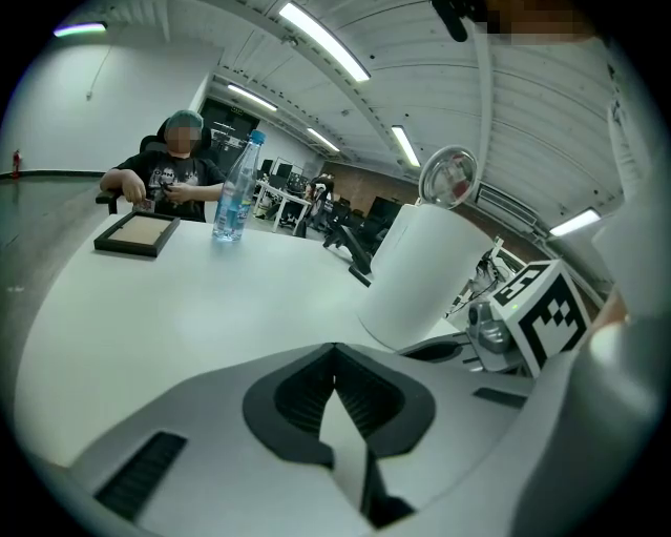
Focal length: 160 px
Q1. How much distance separates the camera from the spot at pixel (361, 143)? A rough figure will do.
A1. 367 cm

Q2. What's the additional depth of the spot at pixel (308, 200) compared with the spot at pixel (212, 283)? A rough figure will do.
A2. 310 cm

Q3. Please report the distance between the lens and the spot at pixel (285, 128). A rough figure will do.
A3. 377 cm

Q4. What distance separates the spot at pixel (250, 332) from the camera? A rough figure will do.
A4. 16 cm

Q5. distance camera the spot at pixel (196, 298)
A rough figure will do.
A5. 15 cm

Q6. Say whether the spot at pixel (379, 194) is located less than 800 cm from the camera that shot this.
A6. yes

